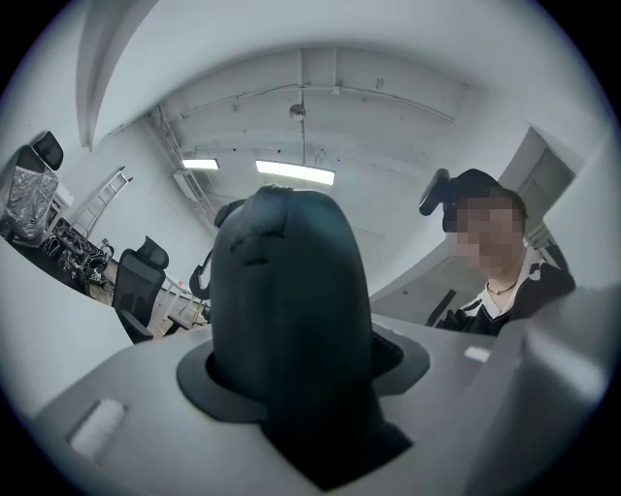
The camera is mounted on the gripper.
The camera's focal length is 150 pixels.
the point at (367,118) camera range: 1.45 m
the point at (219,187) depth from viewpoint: 3.63 m
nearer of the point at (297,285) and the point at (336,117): The point at (297,285)
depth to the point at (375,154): 1.84 m
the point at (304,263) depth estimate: 0.06 m
